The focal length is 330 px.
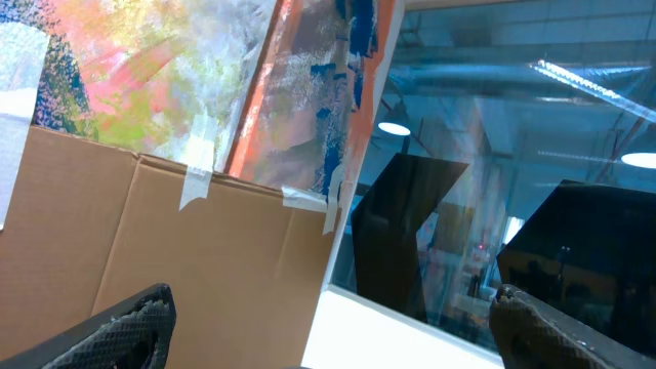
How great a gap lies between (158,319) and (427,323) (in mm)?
859

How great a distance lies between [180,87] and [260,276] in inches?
16.57

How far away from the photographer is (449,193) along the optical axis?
852mm

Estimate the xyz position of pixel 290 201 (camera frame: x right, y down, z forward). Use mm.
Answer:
(-92, 37, 767)

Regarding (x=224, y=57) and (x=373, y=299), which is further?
(x=373, y=299)

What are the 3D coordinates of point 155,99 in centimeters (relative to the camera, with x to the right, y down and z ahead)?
(-25.8, -12.6, 48.7)

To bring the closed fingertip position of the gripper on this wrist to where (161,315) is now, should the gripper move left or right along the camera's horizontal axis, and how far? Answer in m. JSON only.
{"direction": "left", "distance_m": 0.045}

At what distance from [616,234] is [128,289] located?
91.5 centimetres

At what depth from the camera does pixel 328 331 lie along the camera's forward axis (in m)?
0.936

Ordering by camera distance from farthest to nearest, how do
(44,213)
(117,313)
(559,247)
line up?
(559,247)
(44,213)
(117,313)

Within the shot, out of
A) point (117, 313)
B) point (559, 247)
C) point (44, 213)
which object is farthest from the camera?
point (559, 247)

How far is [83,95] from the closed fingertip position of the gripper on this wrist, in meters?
0.469

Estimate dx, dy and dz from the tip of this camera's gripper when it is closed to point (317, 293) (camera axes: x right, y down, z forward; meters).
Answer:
(-0.036, 0.269, 0.835)

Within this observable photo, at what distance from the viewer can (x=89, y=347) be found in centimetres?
6.5

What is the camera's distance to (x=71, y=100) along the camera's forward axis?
16.00 inches

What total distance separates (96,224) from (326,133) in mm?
522

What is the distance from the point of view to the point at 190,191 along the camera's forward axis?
554mm

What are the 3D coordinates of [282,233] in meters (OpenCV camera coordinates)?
(-0.110, 0.109, 0.764)

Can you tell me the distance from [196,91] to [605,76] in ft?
2.789

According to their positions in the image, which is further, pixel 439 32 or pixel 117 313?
pixel 439 32

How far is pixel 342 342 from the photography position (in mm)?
913

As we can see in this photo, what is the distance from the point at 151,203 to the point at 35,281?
0.530ft

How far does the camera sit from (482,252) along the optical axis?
795 millimetres

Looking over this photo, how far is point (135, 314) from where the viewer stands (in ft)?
0.259

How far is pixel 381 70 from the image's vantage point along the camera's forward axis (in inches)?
38.43

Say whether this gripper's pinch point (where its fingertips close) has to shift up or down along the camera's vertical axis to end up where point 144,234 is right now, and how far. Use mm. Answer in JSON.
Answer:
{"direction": "down", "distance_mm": 40}

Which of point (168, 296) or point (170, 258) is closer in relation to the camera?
point (168, 296)
